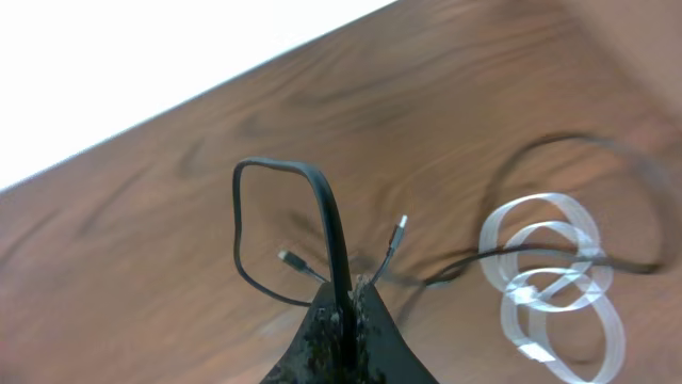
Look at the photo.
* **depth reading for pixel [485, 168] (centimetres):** 41
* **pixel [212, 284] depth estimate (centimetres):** 39
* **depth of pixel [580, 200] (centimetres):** 39
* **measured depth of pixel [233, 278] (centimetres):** 39
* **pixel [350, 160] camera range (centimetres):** 42
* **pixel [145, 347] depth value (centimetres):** 37
